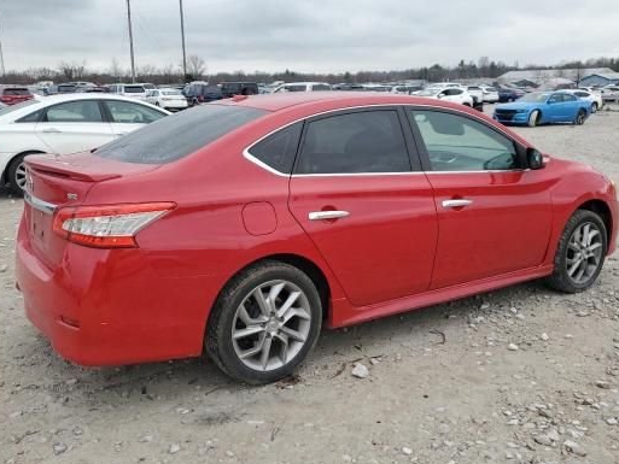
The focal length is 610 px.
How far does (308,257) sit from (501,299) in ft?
7.18

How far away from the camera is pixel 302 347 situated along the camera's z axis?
3.54 metres

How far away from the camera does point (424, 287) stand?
4.03 m

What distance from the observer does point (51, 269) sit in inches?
122

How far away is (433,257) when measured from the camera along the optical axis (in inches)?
156

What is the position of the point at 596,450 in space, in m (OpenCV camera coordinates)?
(1.37, 1.05, 2.94)

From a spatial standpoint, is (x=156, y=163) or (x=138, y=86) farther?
(x=138, y=86)

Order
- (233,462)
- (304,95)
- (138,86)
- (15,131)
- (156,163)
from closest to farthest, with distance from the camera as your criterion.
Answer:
(233,462), (156,163), (304,95), (15,131), (138,86)

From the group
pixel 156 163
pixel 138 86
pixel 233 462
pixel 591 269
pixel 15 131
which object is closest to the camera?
pixel 233 462

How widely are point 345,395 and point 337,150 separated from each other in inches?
56.5

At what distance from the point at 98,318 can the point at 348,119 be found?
1887 mm

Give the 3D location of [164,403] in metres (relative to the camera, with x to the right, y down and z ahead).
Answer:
(-0.80, 0.94, 3.33)

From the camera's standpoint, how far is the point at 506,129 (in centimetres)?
454

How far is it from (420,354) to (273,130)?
5.63ft

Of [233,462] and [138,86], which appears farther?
[138,86]

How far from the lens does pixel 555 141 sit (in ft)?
60.7

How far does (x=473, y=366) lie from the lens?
3767 millimetres

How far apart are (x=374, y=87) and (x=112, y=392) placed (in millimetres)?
40874

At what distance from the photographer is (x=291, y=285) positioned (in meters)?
3.40

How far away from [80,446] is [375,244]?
6.39 feet

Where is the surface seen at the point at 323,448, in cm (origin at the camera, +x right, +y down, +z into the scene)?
(7, 104, 292)

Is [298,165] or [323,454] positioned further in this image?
[298,165]

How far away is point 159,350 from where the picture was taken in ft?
10.1
